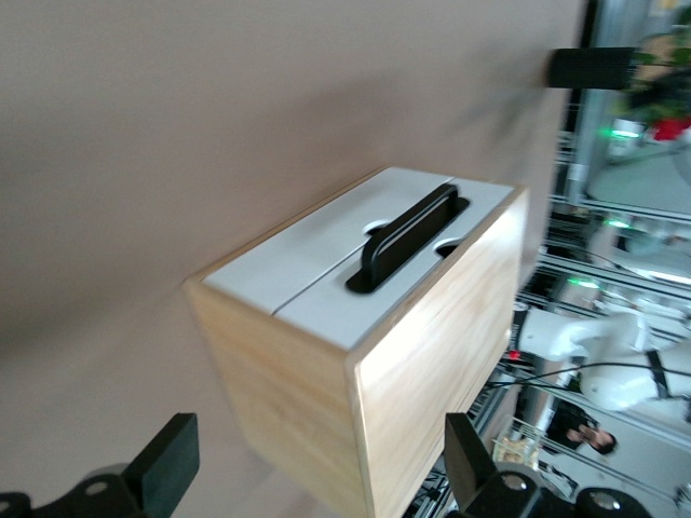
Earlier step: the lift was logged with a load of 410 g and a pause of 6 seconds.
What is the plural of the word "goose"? Geese
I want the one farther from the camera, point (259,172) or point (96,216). point (259,172)
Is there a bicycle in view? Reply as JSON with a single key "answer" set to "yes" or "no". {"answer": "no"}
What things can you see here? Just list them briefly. Wooden box, black handle, gripper fingers, white robot arm, potted plant, person
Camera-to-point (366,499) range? 37.4 centimeters
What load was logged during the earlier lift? The logged load was 410 g.
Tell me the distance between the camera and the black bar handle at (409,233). 38.7 centimeters
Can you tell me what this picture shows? A light wooden box with a white top and a black handle sits on a pale surface, with robotic equipment and a person in the background.
